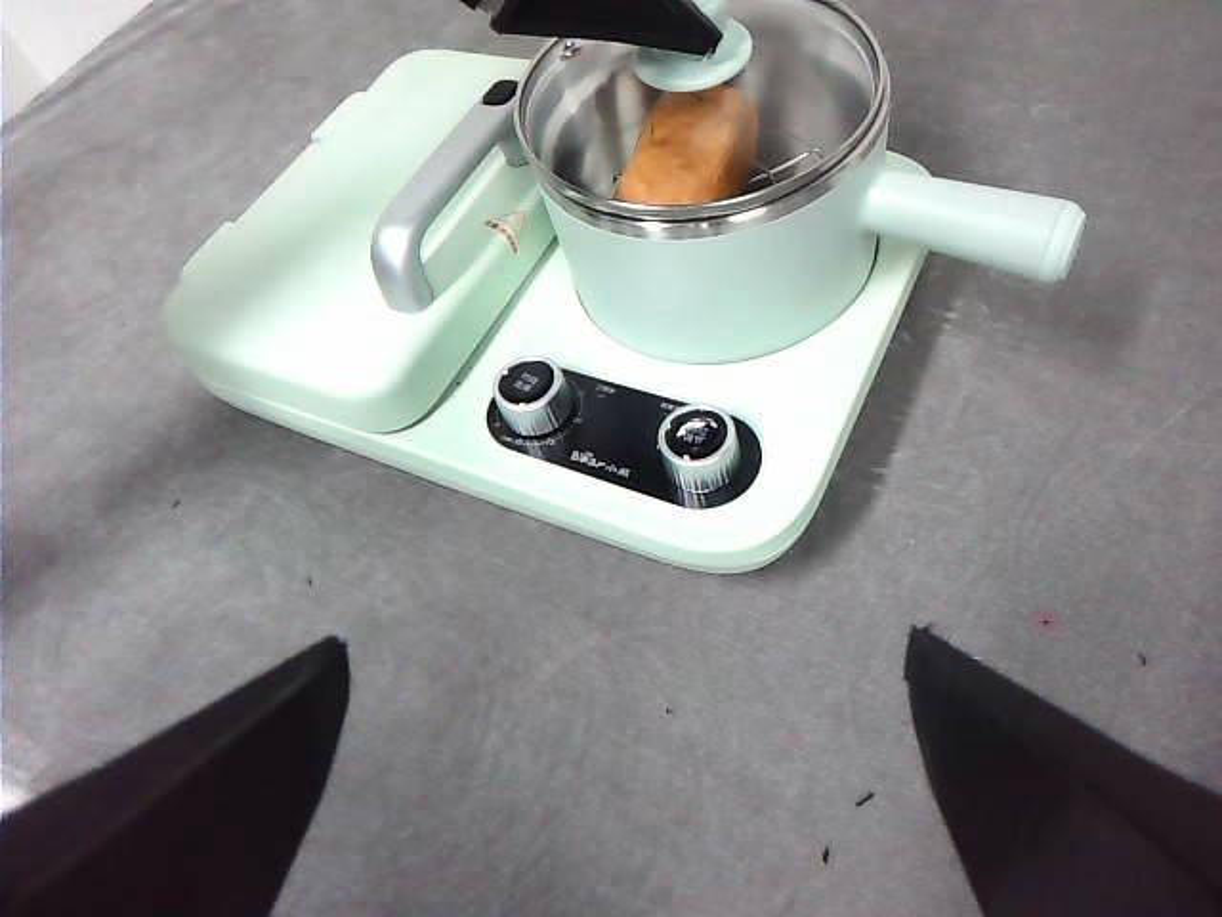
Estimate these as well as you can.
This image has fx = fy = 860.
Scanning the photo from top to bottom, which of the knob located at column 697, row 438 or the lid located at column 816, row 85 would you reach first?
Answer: the lid
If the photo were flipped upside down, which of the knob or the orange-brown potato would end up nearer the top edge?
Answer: the knob
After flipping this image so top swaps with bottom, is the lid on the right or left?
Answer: right
